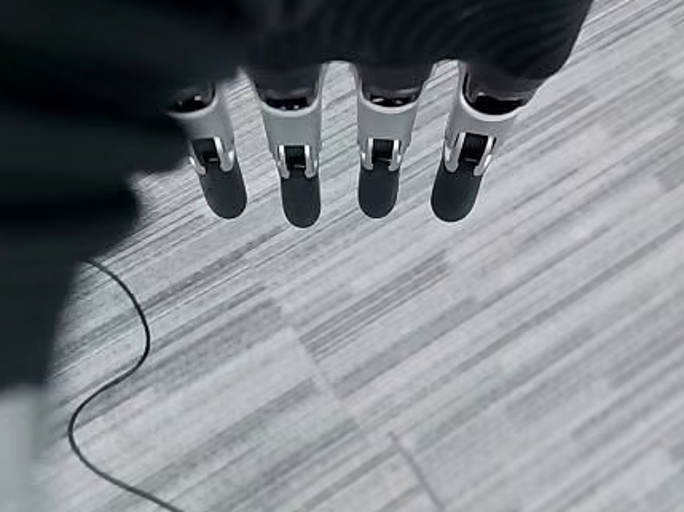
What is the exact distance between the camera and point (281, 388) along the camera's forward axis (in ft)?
1.995

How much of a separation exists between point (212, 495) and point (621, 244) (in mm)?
604

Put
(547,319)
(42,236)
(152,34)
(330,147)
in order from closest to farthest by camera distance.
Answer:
(152,34)
(42,236)
(547,319)
(330,147)

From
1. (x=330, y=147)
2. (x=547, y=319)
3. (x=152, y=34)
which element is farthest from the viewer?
(x=330, y=147)

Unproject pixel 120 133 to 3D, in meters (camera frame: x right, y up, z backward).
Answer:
(-0.042, 0.023, -0.097)

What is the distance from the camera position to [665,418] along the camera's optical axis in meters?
0.618

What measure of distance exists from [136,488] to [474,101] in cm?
59.3

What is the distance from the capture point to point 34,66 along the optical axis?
0.274 ft

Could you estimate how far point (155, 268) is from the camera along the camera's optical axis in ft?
2.183

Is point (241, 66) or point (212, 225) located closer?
point (241, 66)

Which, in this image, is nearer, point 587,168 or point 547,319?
point 547,319

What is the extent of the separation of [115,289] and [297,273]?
0.245 metres

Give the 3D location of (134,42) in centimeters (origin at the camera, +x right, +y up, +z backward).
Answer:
(-2.8, 2.9, -7.1)

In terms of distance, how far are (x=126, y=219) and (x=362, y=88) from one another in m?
0.068

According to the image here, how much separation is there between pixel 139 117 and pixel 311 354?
21.65 inches

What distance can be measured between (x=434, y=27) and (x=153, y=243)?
25.59 inches

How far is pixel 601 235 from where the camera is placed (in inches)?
27.94

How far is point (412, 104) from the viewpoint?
0.144 meters

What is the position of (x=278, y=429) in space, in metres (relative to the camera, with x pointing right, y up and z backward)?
(-0.077, -0.211, -0.587)

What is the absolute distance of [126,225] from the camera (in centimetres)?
10.9

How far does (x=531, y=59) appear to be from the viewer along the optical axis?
9.4 centimetres

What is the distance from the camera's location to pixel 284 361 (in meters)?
0.622
